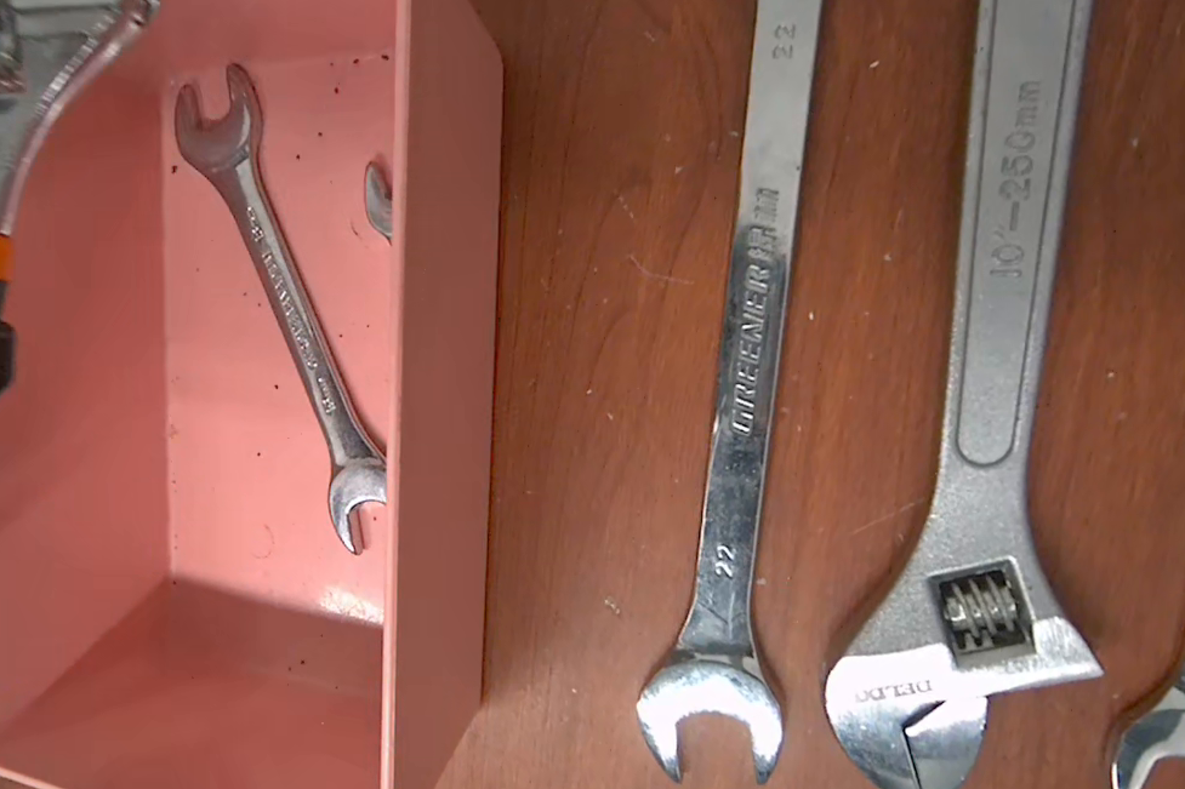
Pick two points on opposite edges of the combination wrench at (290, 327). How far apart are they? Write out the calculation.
Actual span ≈ 13.9 cm
Edges: (217, 120), (355, 511)
Span in pixels = sqrt((355 - 217)^2 + (511 - 120)^2) = 415 px
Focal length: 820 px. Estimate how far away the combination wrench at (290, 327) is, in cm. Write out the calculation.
Distance = focal length * actual span / span in pixels = 820 * 13.9 / 415 = 27.5 cm
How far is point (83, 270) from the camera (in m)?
0.274
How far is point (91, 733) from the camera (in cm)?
27.2
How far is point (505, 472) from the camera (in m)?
0.271
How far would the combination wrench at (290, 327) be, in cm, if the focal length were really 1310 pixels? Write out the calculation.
Distance = focal length * actual span / span in pixels = 1310 * 13.9 / 415 = 43.9 cm
